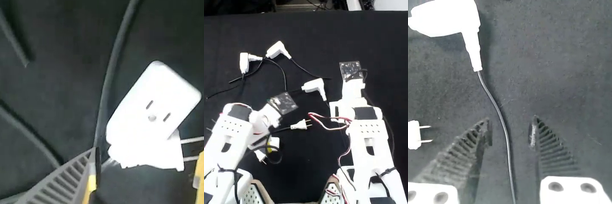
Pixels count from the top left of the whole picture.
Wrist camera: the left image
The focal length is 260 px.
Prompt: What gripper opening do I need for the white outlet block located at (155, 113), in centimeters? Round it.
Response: 3 cm.

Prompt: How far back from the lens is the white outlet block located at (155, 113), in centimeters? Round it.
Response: 14 cm.

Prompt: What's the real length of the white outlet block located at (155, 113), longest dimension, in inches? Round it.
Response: 2 in.

